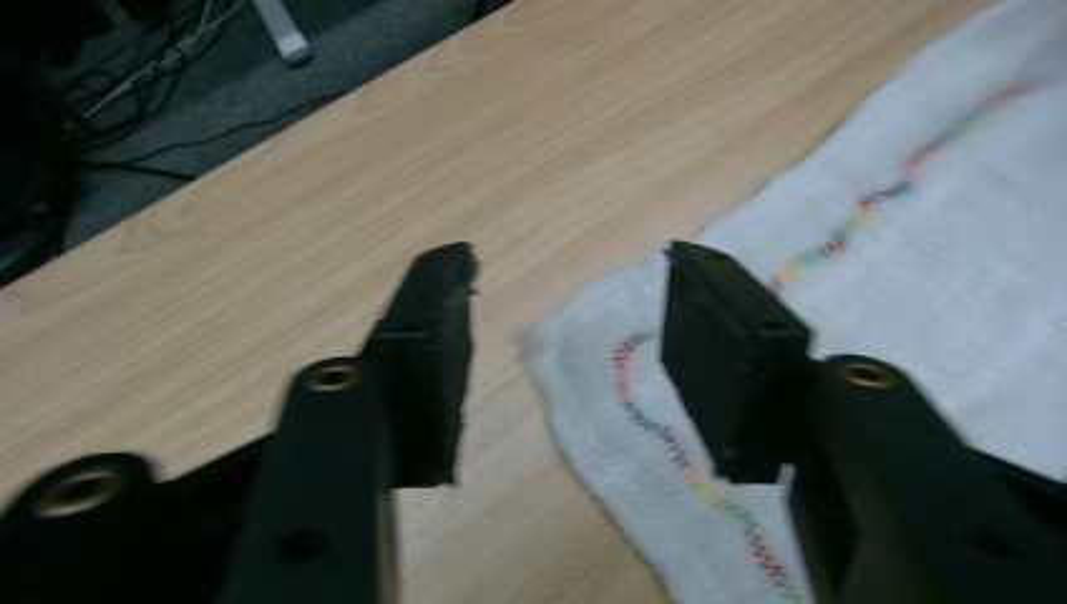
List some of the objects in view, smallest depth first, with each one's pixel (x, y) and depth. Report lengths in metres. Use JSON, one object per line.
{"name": "white cloth", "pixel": [924, 237], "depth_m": 0.188}
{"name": "black cable", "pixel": [96, 139], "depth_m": 1.343}

